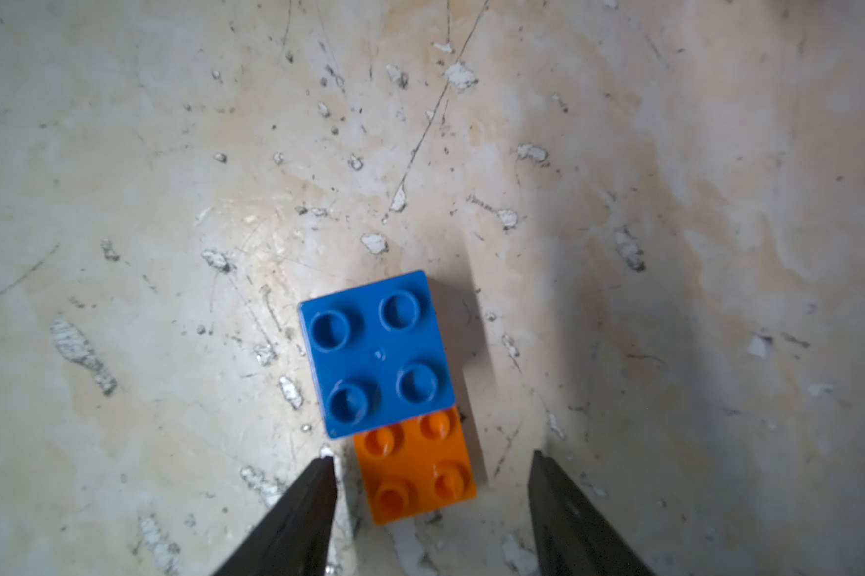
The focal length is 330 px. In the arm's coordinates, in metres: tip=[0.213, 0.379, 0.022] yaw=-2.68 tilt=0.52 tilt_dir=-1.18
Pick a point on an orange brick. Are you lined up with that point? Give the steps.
Orange brick: pixel (418, 470)
Where the gripper would land: (421, 478)
Gap right in the image ~ -0.001 m
Gap up in the image ~ 0.003 m
Image right, in the arm's axes = (cos(yaw), sin(yaw)) = (cos(-2.68), sin(-2.68)) = (-0.895, -0.445)
Image up, in the arm's axes = (-sin(yaw), cos(yaw)) = (0.445, -0.895)
Move = gap right * image right + gap up * image up = -0.001 * (-0.895, -0.445) + 0.003 * (0.445, -0.895) = (0.002, -0.002) m
New position = tip + move = (0.213, 0.379) + (0.002, -0.002) = (0.215, 0.377) m
Distance to move = sqrt(0.002**2 + (-0.002)**2) = 0.003 m
Lined up (within 0.02 m)? 0.003 < 0.02, so yes
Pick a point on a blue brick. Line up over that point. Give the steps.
Blue brick: pixel (377, 352)
Where the gripper would land: (421, 478)
Gap right in the image ~ -0.012 m
Gap up in the image ~ 0.034 m
Image right, in the arm's axes = (cos(yaw), sin(yaw)) = (cos(-2.68), sin(-2.68)) = (-0.895, -0.445)
Image up, in the arm's axes = (-sin(yaw), cos(yaw)) = (0.445, -0.895)
Move = gap right * image right + gap up * image up = -0.012 * (-0.895, -0.445) + 0.034 * (0.445, -0.895) = (0.026, -0.025) m
New position = tip + move = (0.213, 0.379) + (0.026, -0.025) = (0.239, 0.354) m
Distance to move = sqrt(0.026**2 + (-0.025)**2) = 0.036 m
Lined up before moving (within 0.02 m)? 0.036 >= 0.02, so no
